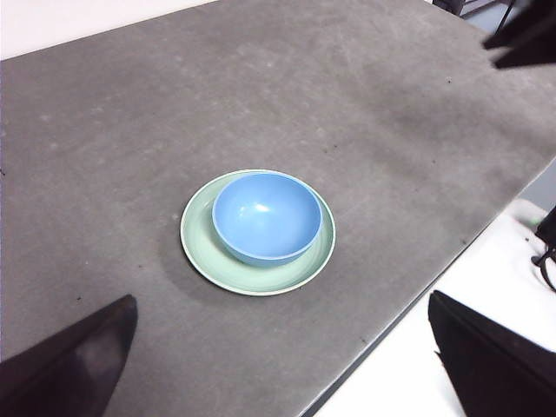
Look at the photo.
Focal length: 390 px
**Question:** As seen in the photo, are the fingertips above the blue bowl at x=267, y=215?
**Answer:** No

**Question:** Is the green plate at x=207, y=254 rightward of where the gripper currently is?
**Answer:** No

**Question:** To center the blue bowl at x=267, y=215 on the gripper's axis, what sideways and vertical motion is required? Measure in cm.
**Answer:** 2.5 centimeters left and 12.8 centimeters down

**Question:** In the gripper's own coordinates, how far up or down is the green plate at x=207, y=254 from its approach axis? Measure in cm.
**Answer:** 15.7 centimeters down

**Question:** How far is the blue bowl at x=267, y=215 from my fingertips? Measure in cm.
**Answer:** About 42.4 centimeters

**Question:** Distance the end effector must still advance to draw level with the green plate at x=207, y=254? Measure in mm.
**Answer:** About 342 millimeters

